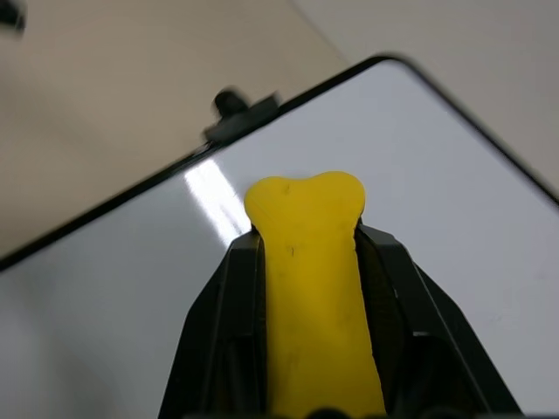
1. Between the eraser located at (312, 288) and point (334, 154), which is nearer the lens? Answer in JSON.
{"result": "eraser located at (312, 288)"}
2. Between point (182, 198) and point (243, 309), which is nearer the lens? Answer in JSON.
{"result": "point (243, 309)"}
3. Between point (248, 274) and point (288, 120), which is nearer the lens? Answer in JSON.
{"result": "point (248, 274)"}
4. Between point (289, 269) and point (232, 331), which is nearer the lens? Answer in JSON.
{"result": "point (232, 331)"}
